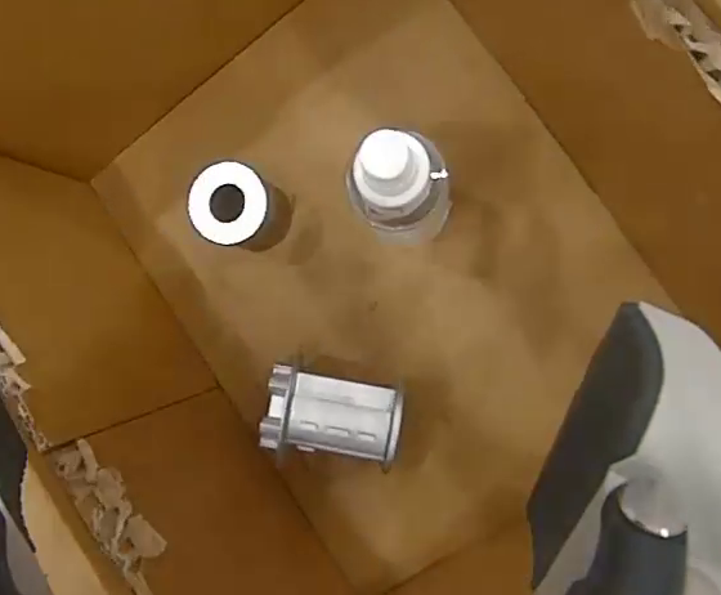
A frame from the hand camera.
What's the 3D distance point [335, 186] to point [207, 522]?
0.174 metres
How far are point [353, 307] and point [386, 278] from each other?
0.023 metres
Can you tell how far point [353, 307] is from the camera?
0.328 metres
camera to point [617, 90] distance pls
0.214 metres
